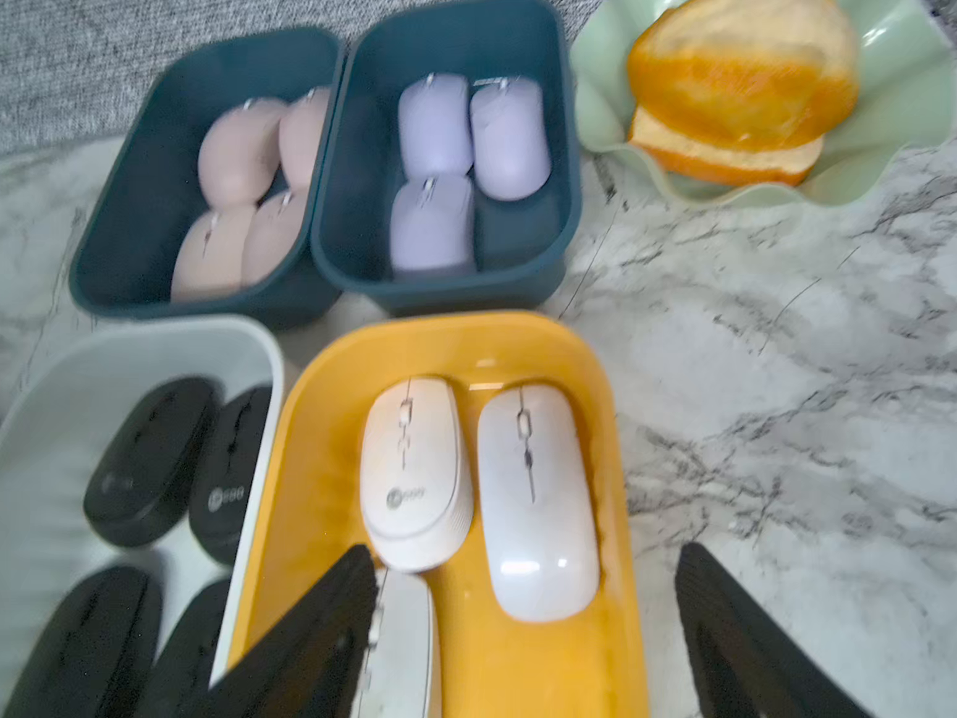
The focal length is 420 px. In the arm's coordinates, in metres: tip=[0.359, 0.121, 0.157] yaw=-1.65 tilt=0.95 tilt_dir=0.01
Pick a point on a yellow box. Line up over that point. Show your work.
Yellow box: pixel (566, 668)
Where the gripper would land: (563, 574)
Offset right in the picture ~ -0.001 m
Offset up in the picture ~ -0.038 m
Picture right, in the arm's axes = (cos(yaw), sin(yaw)) = (cos(-1.65), sin(-1.65)) = (-0.079, -0.997)
Picture up, in the arm's axes = (-sin(yaw), cos(yaw)) = (0.997, -0.079)
Move = offset right * picture right + offset up * picture up = -0.001 * (-0.079, -0.997) + (-0.038) * (0.997, -0.079) = (-0.038, 0.004) m
Goal = tip + move = (0.359, 0.121) + (-0.038, 0.004) = (0.321, 0.125) m
Length of the move = sqrt((-0.038)**2 + 0.004**2) = 0.038 m
Lined up before moving (within 0.02 m)? 0.038 >= 0.02, so no
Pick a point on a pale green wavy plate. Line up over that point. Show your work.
Pale green wavy plate: pixel (900, 117)
Where the gripper would land: (563, 574)
Offset right in the picture ~ 0.214 m
Offset up in the picture ~ 0.229 m
Picture right, in the arm's axes = (cos(yaw), sin(yaw)) = (cos(-1.65), sin(-1.65)) = (-0.079, -0.997)
Picture up, in the arm's axes = (-sin(yaw), cos(yaw)) = (0.997, -0.079)
Move = offset right * picture right + offset up * picture up = 0.214 * (-0.079, -0.997) + 0.229 * (0.997, -0.079) = (0.211, -0.231) m
Goal = tip + move = (0.359, 0.121) + (0.211, -0.231) = (0.570, -0.110) m
Length of the move = sqrt(0.211**2 + (-0.231)**2) = 0.313 m
Lined up before moving (within 0.02 m)? 0.313 >= 0.02, so no
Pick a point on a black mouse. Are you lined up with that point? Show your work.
Black mouse: pixel (138, 488)
Where the gripper would land: (563, 574)
Offset right in the picture ~ -0.242 m
Offset up in the picture ~ 0.039 m
Picture right, in the arm's axes = (cos(yaw), sin(yaw)) = (cos(-1.65), sin(-1.65)) = (-0.079, -0.997)
Picture up, in the arm's axes = (-sin(yaw), cos(yaw)) = (0.997, -0.079)
Move = offset right * picture right + offset up * picture up = -0.242 * (-0.079, -0.997) + 0.039 * (0.997, -0.079) = (0.058, 0.238) m
Goal = tip + move = (0.359, 0.121) + (0.058, 0.238) = (0.417, 0.359) m
Length of the move = sqrt(0.058**2 + 0.238**2) = 0.245 m
Lined up (within 0.02 m)? 0.245 >= 0.02, so no
